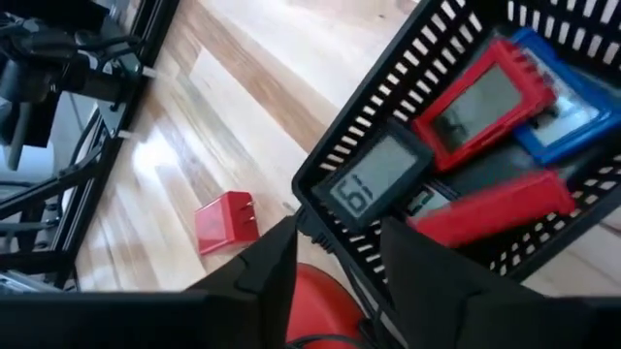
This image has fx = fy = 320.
<question>What depth does the camera see the surface at (510,142) at?
[a] 11.3 cm
[b] 22.2 cm
[c] 31.1 cm
[d] 15.9 cm</question>
<answer>d</answer>
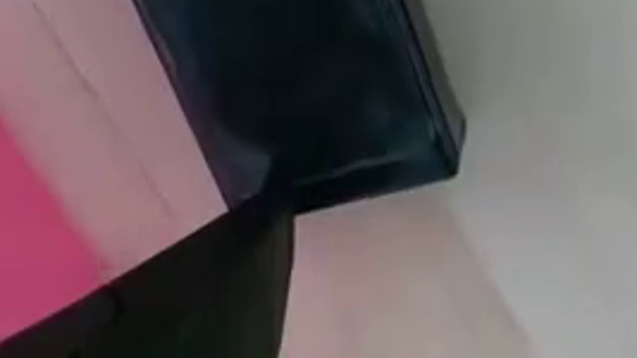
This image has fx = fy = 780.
<question>What depth does the camera see the surface at (137,70) at?
[a] 22.8 cm
[b] 12.5 cm</question>
<answer>b</answer>
